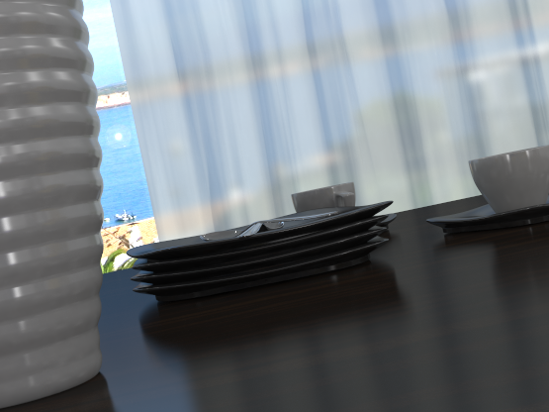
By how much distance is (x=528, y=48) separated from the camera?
3803 mm

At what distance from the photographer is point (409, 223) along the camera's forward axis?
3.73ft

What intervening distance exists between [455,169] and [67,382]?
3.39 meters

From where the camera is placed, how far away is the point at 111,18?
368cm

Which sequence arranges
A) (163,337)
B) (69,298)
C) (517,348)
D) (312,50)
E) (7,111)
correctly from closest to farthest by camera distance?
(517,348)
(7,111)
(69,298)
(163,337)
(312,50)

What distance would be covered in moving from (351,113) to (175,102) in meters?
0.74

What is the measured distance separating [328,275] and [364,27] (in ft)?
9.97

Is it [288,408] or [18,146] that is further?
[18,146]

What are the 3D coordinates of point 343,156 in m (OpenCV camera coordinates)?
(0.28, -0.20, 3.64)

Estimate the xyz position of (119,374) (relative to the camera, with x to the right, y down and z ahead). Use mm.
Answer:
(-80, 87, 446)

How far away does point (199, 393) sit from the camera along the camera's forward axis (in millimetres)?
366

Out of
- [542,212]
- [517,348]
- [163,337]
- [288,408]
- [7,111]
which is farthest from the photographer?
[542,212]

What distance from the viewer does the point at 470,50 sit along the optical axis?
378 centimetres

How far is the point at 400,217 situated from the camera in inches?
51.0

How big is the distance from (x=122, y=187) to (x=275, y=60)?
32.7 inches

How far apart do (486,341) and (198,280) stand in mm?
376

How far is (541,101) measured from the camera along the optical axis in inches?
151

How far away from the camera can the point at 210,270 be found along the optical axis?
71cm

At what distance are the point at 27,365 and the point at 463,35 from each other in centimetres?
356

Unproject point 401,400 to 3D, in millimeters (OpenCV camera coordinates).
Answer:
(42, 65, 299)

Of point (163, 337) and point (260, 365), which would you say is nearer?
point (260, 365)

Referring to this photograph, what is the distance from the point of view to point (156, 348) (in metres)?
0.51

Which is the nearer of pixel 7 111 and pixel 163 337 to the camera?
pixel 7 111
